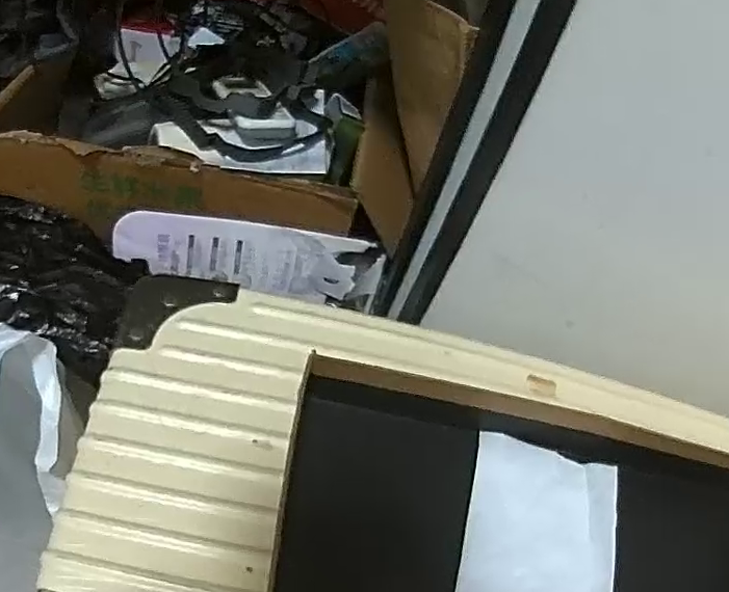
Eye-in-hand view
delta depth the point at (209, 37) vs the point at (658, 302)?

19.7 cm

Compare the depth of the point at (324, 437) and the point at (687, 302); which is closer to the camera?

the point at (324, 437)

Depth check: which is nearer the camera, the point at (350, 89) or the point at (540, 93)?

the point at (540, 93)

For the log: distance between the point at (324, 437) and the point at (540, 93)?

21.7 cm

